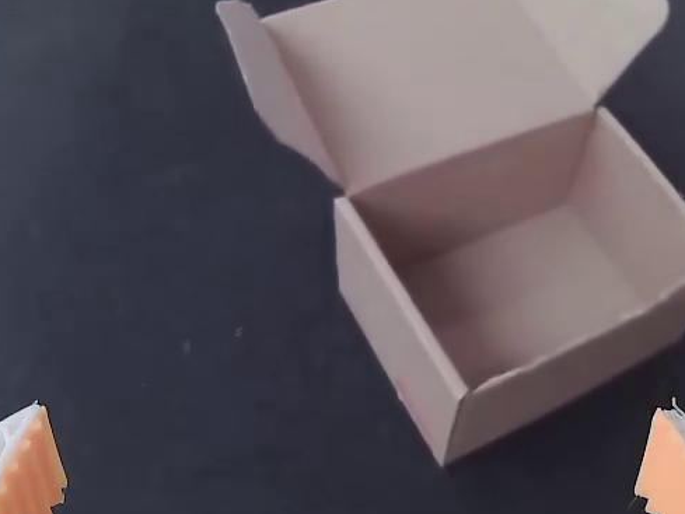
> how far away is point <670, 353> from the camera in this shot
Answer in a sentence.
Seen from the camera, point <670, 353> lies at a depth of 44.0 cm.
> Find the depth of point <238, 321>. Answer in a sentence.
The camera is separated from point <238, 321> by 45.9 cm.
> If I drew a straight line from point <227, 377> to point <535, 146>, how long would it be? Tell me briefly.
Straight-line distance, point <227, 377> to point <535, 146>: 22.3 cm.
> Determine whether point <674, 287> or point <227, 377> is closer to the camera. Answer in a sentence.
Looking at point <674, 287> and point <227, 377>, what sits nearer the lens is point <674, 287>.
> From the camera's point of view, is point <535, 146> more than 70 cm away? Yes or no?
No
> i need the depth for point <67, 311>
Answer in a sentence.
Along the camera's viewing axis, point <67, 311> is 46.4 cm out.
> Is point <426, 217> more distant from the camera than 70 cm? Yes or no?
No
